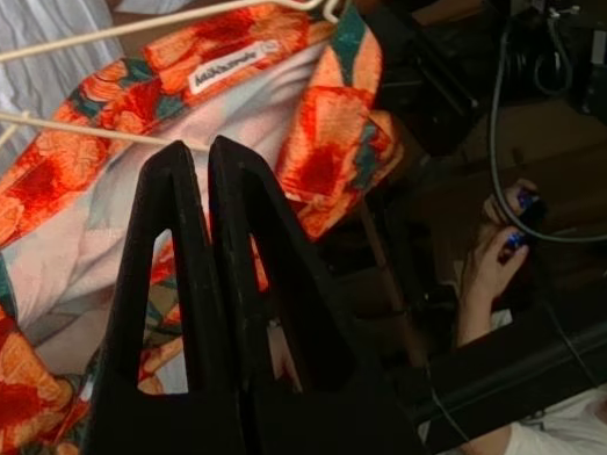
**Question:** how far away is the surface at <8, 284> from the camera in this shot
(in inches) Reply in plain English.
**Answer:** The camera sees the surface at <8, 284> at a depth of 14.8 inches.

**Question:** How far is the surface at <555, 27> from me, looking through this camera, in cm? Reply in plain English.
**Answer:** The camera is separated from the surface at <555, 27> by 50.0 centimeters.

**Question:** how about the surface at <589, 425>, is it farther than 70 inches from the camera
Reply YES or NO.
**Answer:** NO

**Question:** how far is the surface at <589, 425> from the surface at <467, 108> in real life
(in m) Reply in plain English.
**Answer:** The distance separating the surface at <467, 108> and the surface at <589, 425> is roughly 1.128 meters.

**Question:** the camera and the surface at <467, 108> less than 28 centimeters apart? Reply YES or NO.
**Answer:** NO

